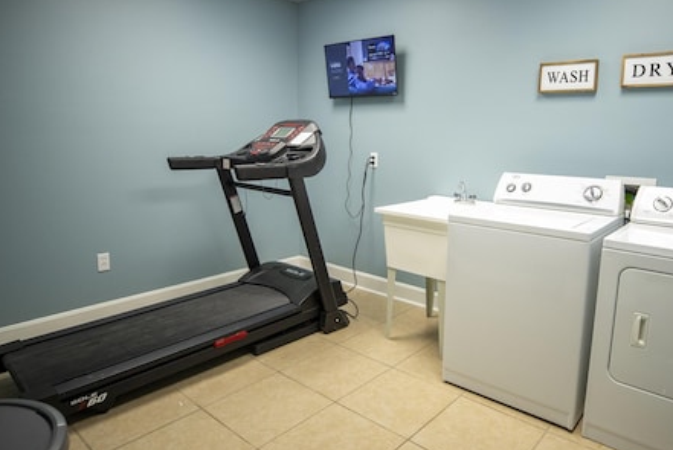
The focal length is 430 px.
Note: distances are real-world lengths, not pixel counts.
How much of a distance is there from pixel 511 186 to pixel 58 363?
2.56 m

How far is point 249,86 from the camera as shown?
3.79 m

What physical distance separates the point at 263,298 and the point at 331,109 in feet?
5.85

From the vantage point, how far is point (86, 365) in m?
2.31

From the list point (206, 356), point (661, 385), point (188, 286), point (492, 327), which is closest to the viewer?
point (661, 385)

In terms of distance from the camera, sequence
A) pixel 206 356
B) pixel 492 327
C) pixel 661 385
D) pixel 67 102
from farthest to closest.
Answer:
pixel 67 102 → pixel 206 356 → pixel 492 327 → pixel 661 385

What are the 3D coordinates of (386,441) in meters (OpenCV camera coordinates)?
(0.23, 0.95, 1.92)

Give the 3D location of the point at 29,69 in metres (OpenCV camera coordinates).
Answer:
(-1.81, -0.94, 2.83)

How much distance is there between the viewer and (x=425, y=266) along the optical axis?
255 cm

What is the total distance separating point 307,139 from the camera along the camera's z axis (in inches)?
112

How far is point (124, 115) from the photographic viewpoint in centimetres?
320

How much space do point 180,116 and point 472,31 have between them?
2249mm

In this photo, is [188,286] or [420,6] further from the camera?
[188,286]

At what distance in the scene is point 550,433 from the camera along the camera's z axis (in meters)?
1.88

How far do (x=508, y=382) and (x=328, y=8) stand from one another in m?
3.25

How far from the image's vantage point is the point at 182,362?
2.43m

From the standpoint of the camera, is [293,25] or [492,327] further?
[293,25]

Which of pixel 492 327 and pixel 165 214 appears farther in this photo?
pixel 165 214

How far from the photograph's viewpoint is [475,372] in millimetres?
2182

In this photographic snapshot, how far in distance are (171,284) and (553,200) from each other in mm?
2851

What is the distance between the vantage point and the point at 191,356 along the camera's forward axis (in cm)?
247

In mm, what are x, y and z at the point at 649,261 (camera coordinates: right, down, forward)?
(1243, 147, 1553)

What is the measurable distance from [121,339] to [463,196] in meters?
2.27
